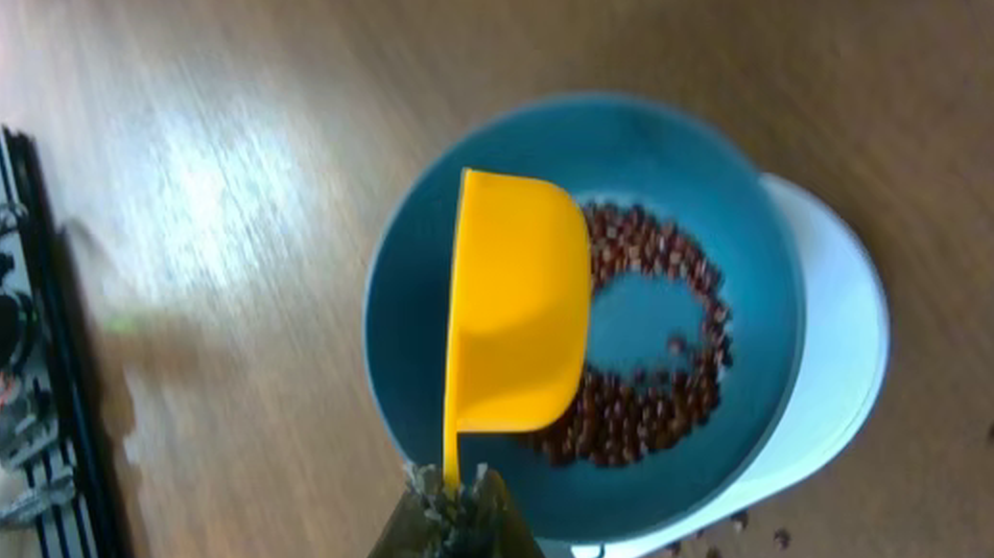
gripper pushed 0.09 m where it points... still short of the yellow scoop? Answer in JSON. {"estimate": false}
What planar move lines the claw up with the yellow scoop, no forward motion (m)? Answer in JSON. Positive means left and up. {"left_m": -0.012, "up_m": 0.013}
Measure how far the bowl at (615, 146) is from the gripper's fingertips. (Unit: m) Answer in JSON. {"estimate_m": 0.202}
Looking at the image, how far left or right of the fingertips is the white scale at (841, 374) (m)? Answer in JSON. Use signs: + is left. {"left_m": -0.148}
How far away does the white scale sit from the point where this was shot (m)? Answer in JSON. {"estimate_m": 0.246}
